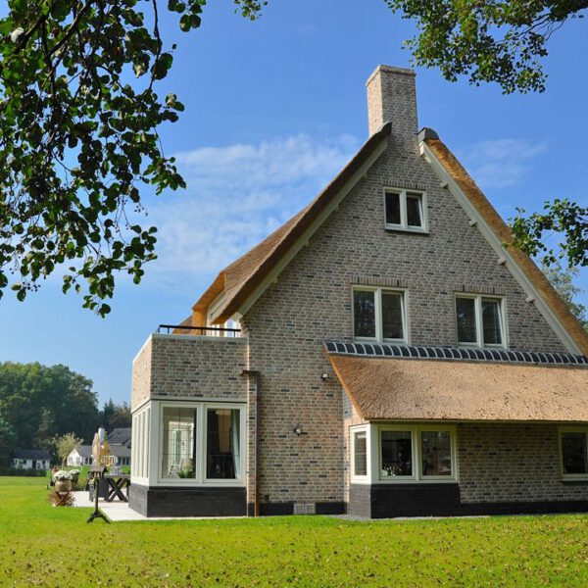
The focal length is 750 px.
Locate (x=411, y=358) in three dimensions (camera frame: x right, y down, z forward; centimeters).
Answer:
(291, 159, 1853)

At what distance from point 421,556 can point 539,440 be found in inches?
359

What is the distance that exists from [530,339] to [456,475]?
16.4 ft

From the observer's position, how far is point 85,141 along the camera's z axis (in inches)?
238

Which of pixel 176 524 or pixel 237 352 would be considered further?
pixel 237 352

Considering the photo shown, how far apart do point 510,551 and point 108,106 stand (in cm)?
875

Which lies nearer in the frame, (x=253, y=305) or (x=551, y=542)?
(x=551, y=542)

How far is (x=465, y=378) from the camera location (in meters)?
17.9

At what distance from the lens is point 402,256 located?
771 inches

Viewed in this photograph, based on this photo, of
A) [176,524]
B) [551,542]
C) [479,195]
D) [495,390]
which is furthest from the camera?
[479,195]

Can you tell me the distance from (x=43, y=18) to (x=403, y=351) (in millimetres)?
14366

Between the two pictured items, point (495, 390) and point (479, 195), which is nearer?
point (495, 390)

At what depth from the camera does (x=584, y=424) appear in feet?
61.6

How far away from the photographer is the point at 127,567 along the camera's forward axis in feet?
31.8

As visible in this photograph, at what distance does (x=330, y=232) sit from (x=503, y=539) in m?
9.12

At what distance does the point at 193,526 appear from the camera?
14422mm

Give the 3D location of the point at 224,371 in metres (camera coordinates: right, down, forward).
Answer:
(-1.62, 1.83, 17.50)

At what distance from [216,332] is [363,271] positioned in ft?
17.7

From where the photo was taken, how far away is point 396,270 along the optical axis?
19.5 metres

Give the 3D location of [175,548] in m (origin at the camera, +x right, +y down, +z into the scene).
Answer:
(-1.79, 3.87, 11.34)

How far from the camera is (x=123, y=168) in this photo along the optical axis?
606 cm

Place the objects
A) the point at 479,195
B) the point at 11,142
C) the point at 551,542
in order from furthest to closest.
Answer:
the point at 479,195 → the point at 551,542 → the point at 11,142

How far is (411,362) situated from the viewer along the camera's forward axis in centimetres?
1822
